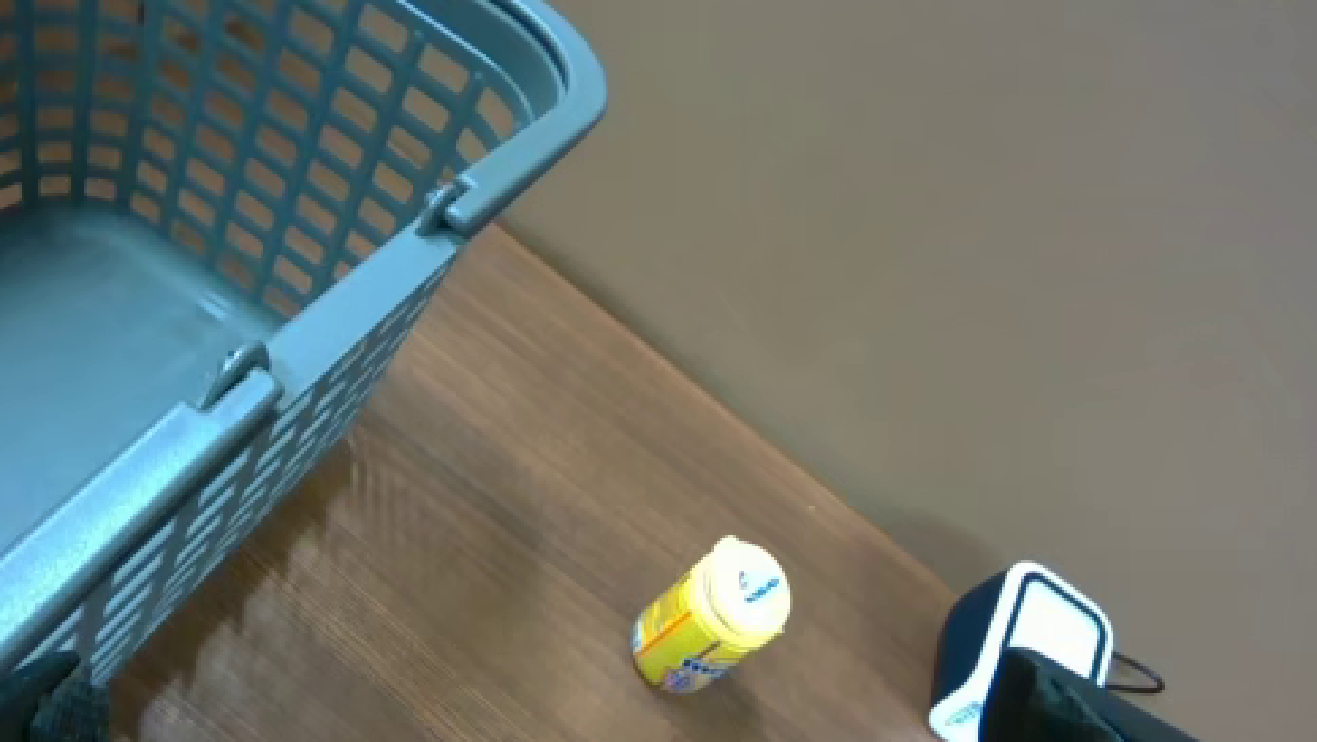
**please estimate depth for the yellow can at x=715, y=618
Reply in plain English.**
Roughly 0.473 m.

**need width of the yellow can at x=715, y=618
Reply in plain English.**
0.052 m, roughly.

**Find the distance between the basket at x=104, y=139 and the camera. Reply in plain English.**
The camera is 0.505 m from the basket at x=104, y=139.

